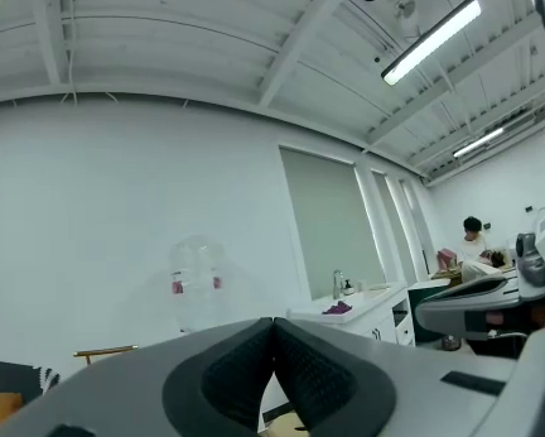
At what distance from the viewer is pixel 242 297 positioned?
125.5cm

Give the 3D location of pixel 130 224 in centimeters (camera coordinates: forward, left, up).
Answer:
(107.1, 92.3, -3.4)

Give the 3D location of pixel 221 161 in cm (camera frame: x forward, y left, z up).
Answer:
(156.6, 43.6, 49.4)

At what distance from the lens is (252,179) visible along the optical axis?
1651 mm

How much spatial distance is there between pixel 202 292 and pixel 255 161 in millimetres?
1285

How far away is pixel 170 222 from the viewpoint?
3.955 ft

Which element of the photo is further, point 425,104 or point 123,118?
point 425,104

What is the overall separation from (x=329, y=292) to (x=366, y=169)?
200.0 cm

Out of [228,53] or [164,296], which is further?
[228,53]

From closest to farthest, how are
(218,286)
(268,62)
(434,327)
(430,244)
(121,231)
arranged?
(434,327) < (218,286) < (121,231) < (268,62) < (430,244)

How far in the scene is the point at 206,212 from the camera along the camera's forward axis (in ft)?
4.430

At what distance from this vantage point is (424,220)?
10.760ft

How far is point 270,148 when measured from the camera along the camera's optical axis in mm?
1899

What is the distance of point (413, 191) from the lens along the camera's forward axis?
348.1 cm

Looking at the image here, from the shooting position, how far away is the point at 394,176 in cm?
329.0

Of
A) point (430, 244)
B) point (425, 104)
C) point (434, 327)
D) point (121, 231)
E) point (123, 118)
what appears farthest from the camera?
point (430, 244)

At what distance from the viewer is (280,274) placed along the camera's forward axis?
1.454 metres

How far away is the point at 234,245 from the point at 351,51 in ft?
6.797

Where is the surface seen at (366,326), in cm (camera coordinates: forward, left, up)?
(106.7, -61.3, -70.2)

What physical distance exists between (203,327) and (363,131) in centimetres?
310.6

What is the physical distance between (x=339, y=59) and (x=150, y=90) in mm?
1782

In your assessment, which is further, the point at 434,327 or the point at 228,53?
the point at 228,53

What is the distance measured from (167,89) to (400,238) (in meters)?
3.656
